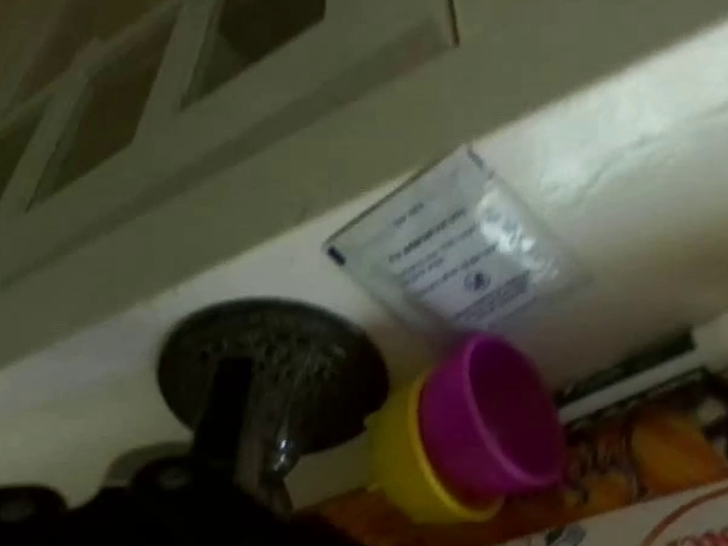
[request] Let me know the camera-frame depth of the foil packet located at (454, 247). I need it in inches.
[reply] 12.2
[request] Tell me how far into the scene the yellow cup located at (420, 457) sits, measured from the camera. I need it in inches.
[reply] 12.4
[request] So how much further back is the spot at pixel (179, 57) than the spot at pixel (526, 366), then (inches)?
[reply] 7.8
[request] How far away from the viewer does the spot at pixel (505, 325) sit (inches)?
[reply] 13.3
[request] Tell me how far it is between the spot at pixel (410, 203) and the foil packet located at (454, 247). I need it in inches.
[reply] 1.0
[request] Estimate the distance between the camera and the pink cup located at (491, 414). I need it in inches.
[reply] 12.9
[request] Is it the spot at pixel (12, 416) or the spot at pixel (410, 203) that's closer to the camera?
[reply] spot at pixel (410, 203)
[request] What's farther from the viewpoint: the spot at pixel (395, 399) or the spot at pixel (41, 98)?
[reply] spot at pixel (41, 98)
